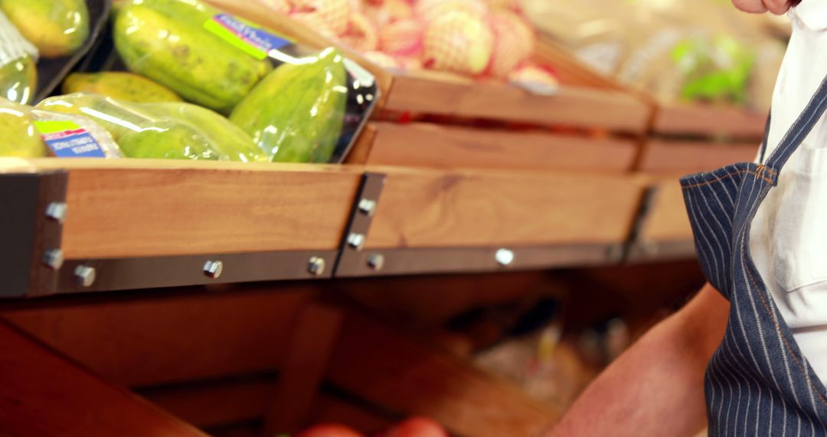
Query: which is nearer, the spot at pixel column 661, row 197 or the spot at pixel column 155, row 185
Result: Out of the spot at pixel column 661, row 197 and the spot at pixel column 155, row 185, closest to the camera is the spot at pixel column 155, row 185.
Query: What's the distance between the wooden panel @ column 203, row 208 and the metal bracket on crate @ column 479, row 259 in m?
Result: The vector from the wooden panel @ column 203, row 208 to the metal bracket on crate @ column 479, row 259 has a length of 0.64 m.
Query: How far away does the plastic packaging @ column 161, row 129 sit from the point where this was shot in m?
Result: Measured from the camera, the plastic packaging @ column 161, row 129 is 1.76 m away.
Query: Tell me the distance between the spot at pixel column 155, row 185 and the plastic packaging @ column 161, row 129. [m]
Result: The plastic packaging @ column 161, row 129 lies at a distance from the spot at pixel column 155, row 185 of about 0.13 m.
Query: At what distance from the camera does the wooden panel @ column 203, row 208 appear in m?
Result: In this image, the depth of the wooden panel @ column 203, row 208 is roughly 1.73 m.
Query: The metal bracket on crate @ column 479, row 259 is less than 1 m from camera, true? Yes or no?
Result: No
